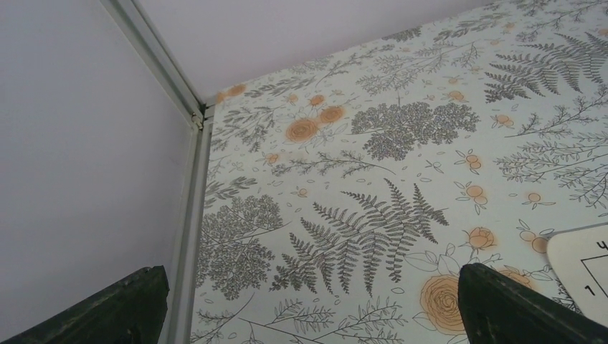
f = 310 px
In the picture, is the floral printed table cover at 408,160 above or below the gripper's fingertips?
The floral printed table cover at 408,160 appears above the gripper's fingertips in the picture.

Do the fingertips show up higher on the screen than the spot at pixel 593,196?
No.

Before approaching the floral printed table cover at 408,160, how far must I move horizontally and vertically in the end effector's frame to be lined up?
It's 9.6 cm to the right and 4.8 cm down.

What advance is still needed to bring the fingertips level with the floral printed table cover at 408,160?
Something like 21.0 cm.

